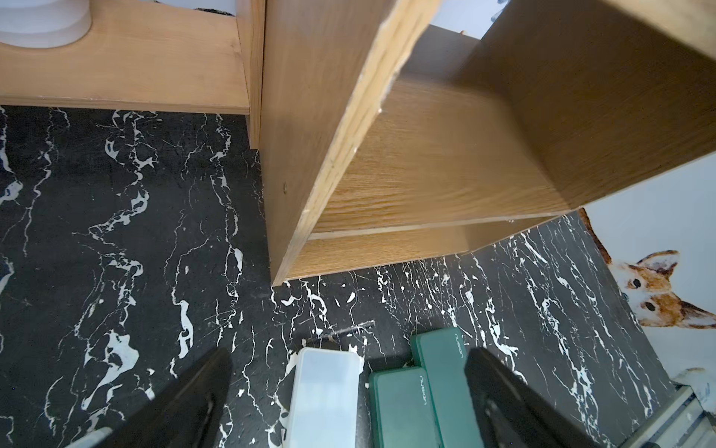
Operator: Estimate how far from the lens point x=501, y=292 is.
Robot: Maybe 426 mm.
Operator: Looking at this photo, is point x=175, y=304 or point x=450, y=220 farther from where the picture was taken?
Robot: Probably point x=175, y=304.
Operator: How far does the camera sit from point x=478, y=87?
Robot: I'd estimate 312 mm.
